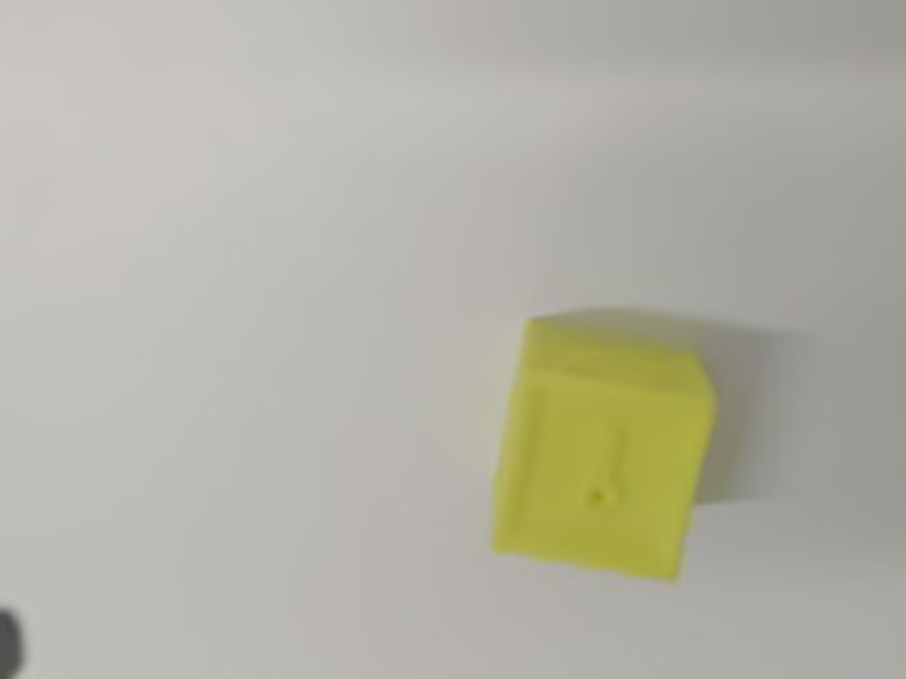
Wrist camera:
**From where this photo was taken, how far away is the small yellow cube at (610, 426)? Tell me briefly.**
The small yellow cube at (610, 426) sits about 0.369 m away.

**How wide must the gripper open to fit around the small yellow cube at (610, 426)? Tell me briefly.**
0.054 m or so.

